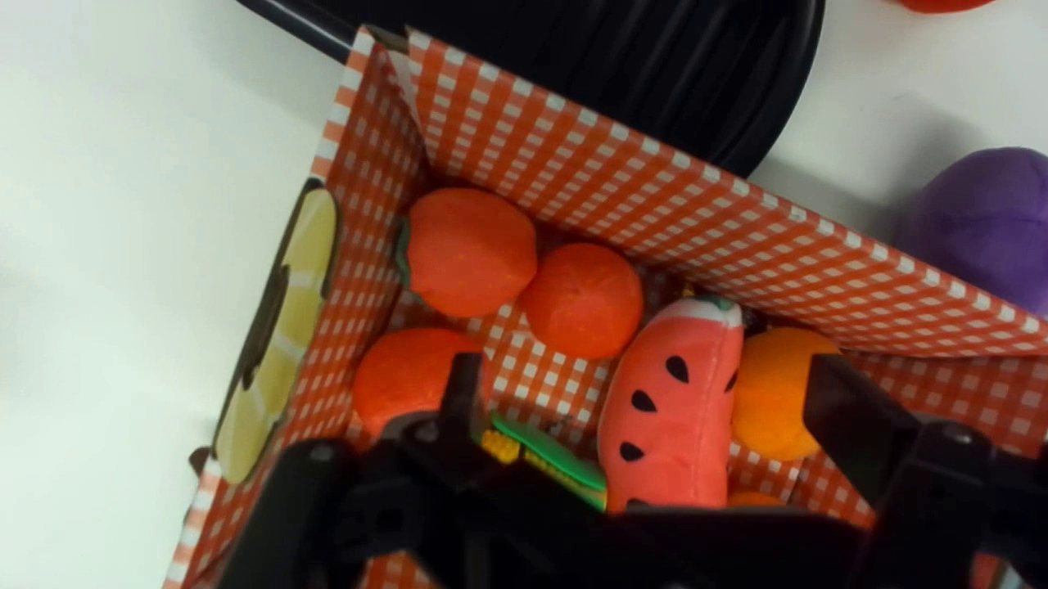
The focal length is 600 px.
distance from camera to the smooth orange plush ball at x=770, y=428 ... 10.0 inches
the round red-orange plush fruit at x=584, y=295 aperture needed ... 1.8 inches
